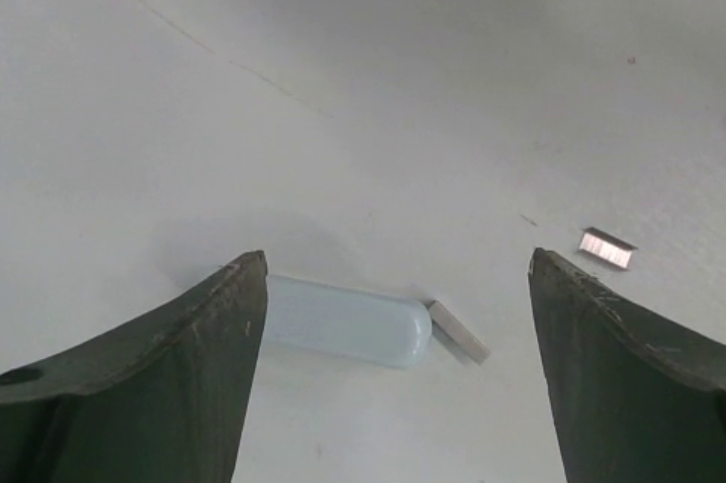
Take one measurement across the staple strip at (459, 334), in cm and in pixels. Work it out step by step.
Actual span ~ 4.0 cm
Edges: (425, 300), (485, 360)
Span in the image = sqrt((485 - 425)**2 + (360 - 300)**2) = 85 px
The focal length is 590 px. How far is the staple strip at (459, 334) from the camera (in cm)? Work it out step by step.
Depth = focal length * actual span / span in the image = 590 * 4.0 / 85 = 27.8 cm
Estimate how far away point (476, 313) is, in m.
0.288
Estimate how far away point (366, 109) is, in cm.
30.7
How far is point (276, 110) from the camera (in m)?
0.306
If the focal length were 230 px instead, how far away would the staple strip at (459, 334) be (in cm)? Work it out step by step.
Depth = focal length * actual span / span in the image = 230 * 4.0 / 85 = 10.8 cm
